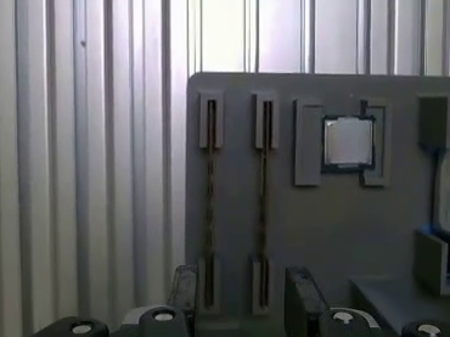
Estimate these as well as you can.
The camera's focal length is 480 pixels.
Question: Suppose a robot drags the square silver processor a little to the left. Relative to the image, is that toward the centre or away from the centre?
A) toward the centre
B) away from the centre
Answer: A

Question: To move the square silver processor toward the middle of the image, do I slide it left or right?
A) right
B) left
Answer: B

